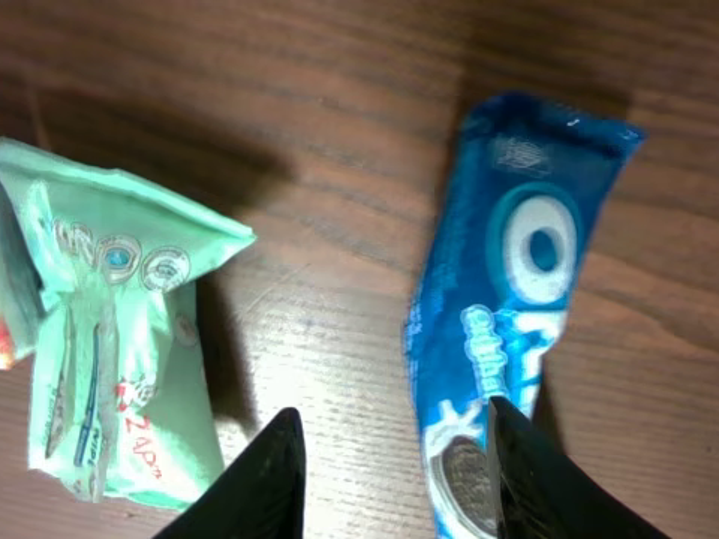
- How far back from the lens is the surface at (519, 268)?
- 13.3 centimetres.
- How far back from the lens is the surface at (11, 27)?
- 17.0 centimetres.
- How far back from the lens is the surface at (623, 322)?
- 18.2 centimetres.
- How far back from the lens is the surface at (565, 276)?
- 13.4 centimetres.
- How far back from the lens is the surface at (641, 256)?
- 17.6 centimetres.
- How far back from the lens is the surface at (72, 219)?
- 15.0 centimetres.
